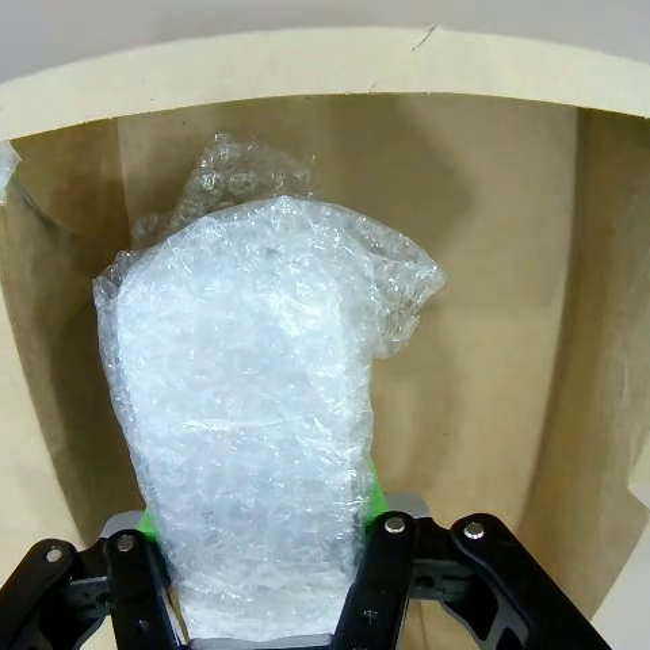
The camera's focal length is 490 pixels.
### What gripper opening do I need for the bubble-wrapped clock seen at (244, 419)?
Roughly 5.8 centimetres

